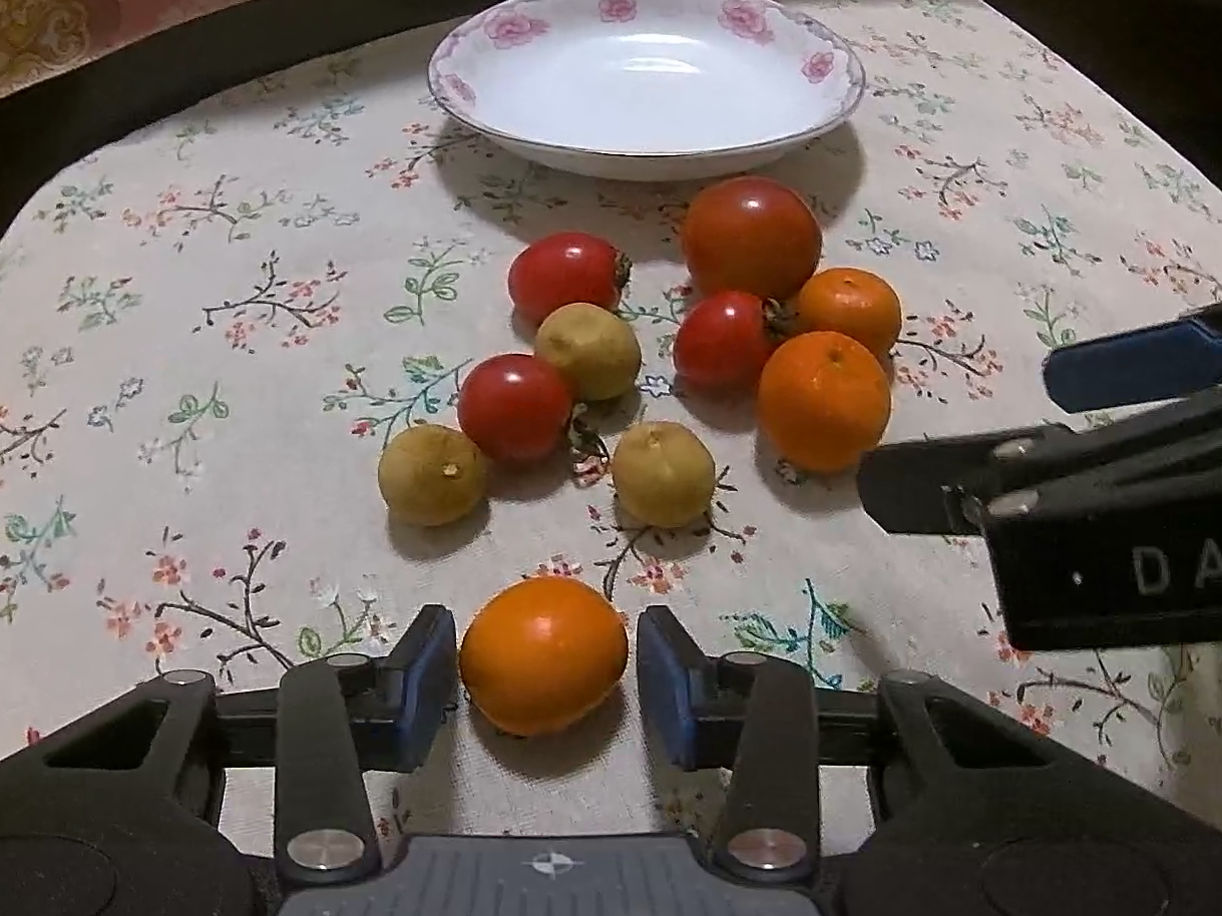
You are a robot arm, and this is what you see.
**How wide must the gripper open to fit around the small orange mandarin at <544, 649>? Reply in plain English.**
It measures about 34mm.

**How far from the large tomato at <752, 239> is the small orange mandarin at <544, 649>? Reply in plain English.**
~133mm

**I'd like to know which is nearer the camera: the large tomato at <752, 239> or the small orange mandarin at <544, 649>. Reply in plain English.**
The small orange mandarin, it seems.

